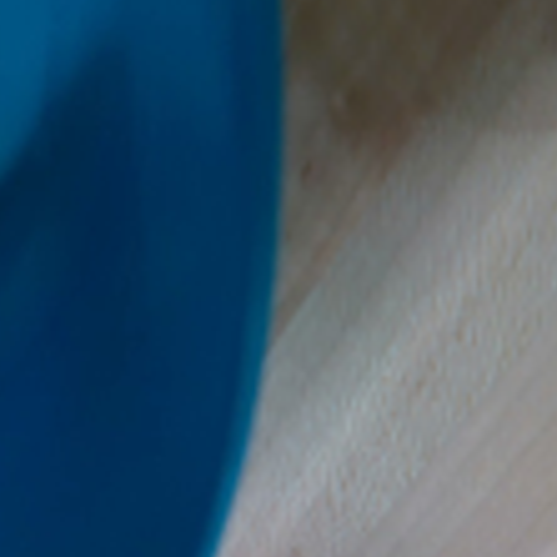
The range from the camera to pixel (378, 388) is 4.1 inches.
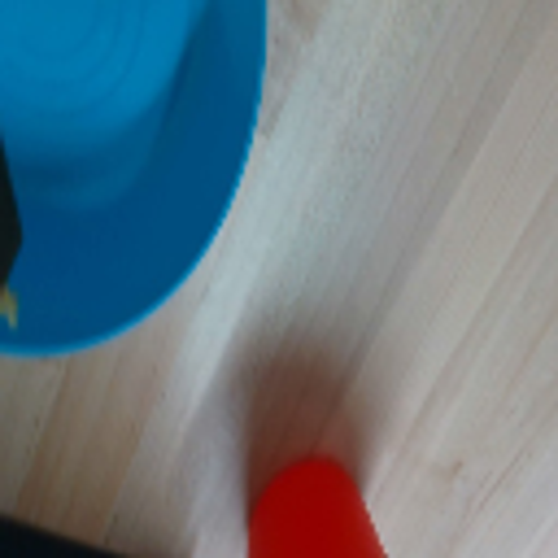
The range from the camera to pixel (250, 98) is 5.7 inches.
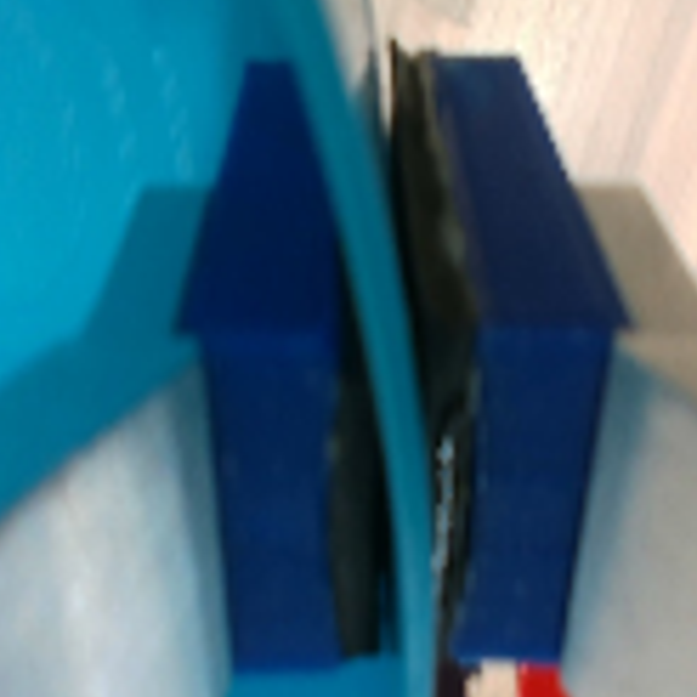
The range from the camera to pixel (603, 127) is 9.1 inches.
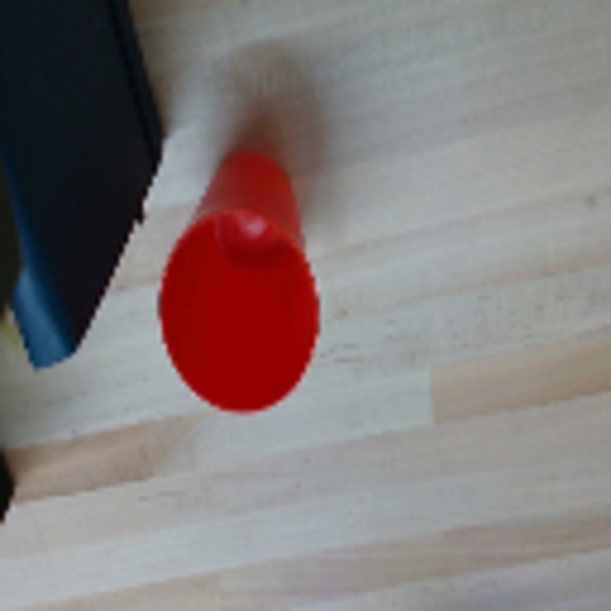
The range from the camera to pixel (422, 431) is 15.2 inches.
